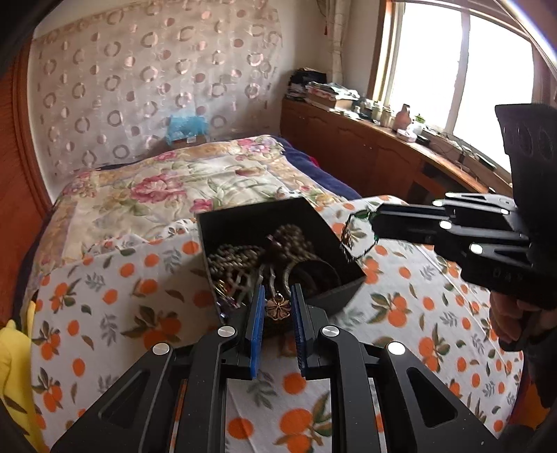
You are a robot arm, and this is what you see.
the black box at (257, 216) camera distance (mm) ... 239
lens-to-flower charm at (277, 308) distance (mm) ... 123
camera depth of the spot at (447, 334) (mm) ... 188
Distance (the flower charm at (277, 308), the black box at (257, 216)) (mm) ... 135
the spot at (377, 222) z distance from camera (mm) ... 129
